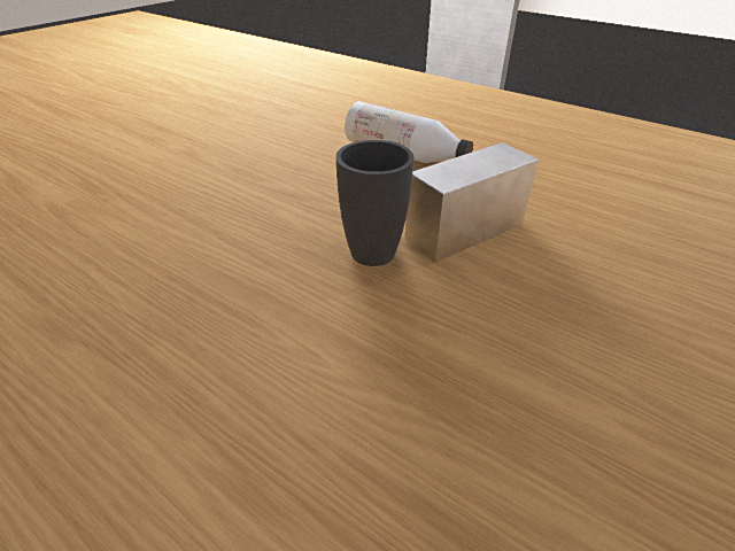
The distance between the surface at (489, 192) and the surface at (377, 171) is 12 cm.
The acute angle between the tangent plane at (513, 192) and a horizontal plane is 90 deg.
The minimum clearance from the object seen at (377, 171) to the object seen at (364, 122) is 18 cm.
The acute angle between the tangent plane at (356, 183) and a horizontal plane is 89 deg.
